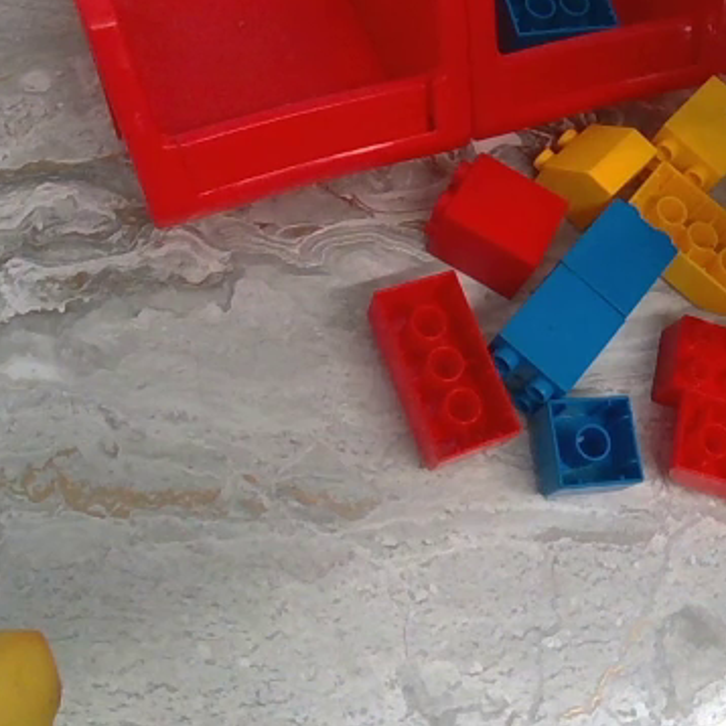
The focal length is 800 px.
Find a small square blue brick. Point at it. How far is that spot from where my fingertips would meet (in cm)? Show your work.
Where the fingertips would meet: pixel (450, 673), depth ≈ 9.3 cm
Small square blue brick: pixel (621, 256), depth ≈ 29.4 cm
Ahead = object depth - fingertip depth = 29.4 - 9.3 = 20.1 cm
Right of the fingertips ≈ 6.6 cm
Down from the fingertips ≈ -7.9 cm
Total distance = √(ahead² + right² + down²) = √(20.1² + 6.6² + (-7.9)²) = 22.6 cm
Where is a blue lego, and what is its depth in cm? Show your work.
Pixel: (585, 434)
Edge pixels: (534, 451), (637, 438)
Apparent span = √((637 - 534)² + (451 - 438)²) = 104 px
Physical span ≈ 3.7 cm
Distance from the camera = focal length · physical span / apparent span = 800 · 3.7 / 104 = 28.5 cm
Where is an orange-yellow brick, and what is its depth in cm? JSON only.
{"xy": [724, 270], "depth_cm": 31.3}
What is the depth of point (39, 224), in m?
0.284
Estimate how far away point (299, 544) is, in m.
0.270
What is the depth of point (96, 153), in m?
0.297
